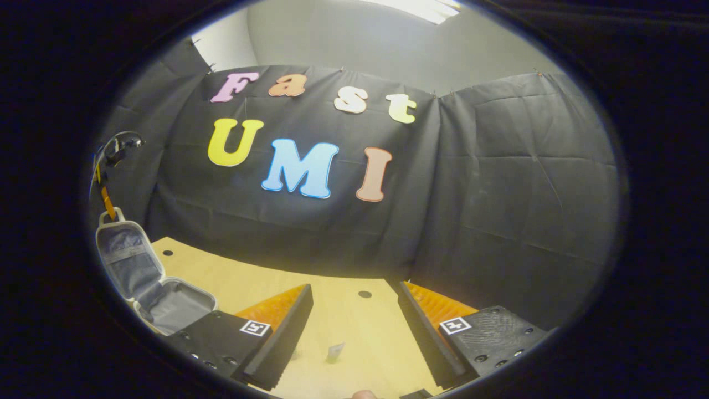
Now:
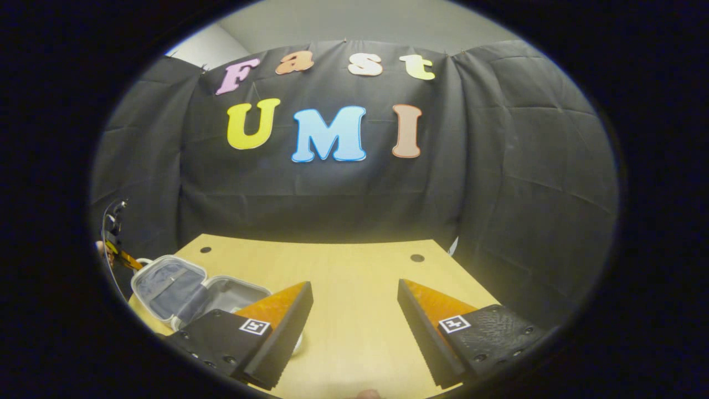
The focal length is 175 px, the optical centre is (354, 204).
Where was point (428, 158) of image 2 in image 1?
[391, 202]
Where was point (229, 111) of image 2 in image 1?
[216, 122]
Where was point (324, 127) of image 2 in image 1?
[297, 160]
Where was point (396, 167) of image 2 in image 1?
[358, 209]
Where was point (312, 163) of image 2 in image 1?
[279, 193]
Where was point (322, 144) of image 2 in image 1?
[292, 176]
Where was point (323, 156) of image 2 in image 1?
[291, 188]
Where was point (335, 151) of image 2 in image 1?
[302, 186]
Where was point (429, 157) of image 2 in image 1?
[391, 201]
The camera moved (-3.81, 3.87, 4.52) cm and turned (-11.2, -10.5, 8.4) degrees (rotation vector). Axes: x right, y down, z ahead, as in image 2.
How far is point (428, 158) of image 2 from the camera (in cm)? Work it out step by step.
Match in image 1: (391, 202)
Lens distortion: too large to triangulate
Depth ≈ 80.0 cm
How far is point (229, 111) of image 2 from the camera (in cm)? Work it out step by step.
Match in image 1: (216, 122)
Lens distortion: too large to triangulate
Depth ≈ 66.5 cm
